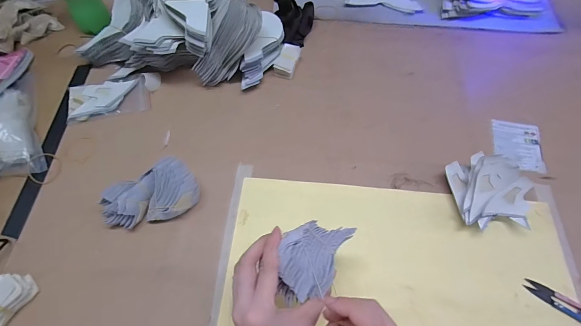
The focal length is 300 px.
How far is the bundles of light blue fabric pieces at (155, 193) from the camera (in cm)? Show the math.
Edge pixels: (105, 223), (195, 176)
True span ≈ 13.9 cm
Apparent span = √((195 − 105)² + (223 − 176)²) = 102 px
Depth = focal length × true span / apparent span = 300 × 13.9 / 102 = 40.9 cm
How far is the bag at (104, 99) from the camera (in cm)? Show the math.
Edge pixels: (68, 106), (149, 91)
True span ≈ 13.9 cm
Apparent span = √((149 − 68)² + (106 − 91)²) = 82 px
Depth = focal length × true span / apparent span = 300 × 13.9 / 82 = 50.9 cm
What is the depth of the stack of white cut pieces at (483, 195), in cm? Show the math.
Edge pixels: (447, 183), (532, 183)
True span ≈ 11.8 cm
Apparent span = 532 − 447 = 85 px
Depth = focal length × true span / apparent span = 300 × 11.8 / 85 = 41.6 cm
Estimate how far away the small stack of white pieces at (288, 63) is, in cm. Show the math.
Edge pixels: (292, 45), (280, 76)
True span ≈ 6.1 cm
Apparent span = √((292 − 280)² + (76 − 45)²) = 33 px
Depth = focal length × true span / apparent span = 300 × 6.1 / 33 = 55.5 cm
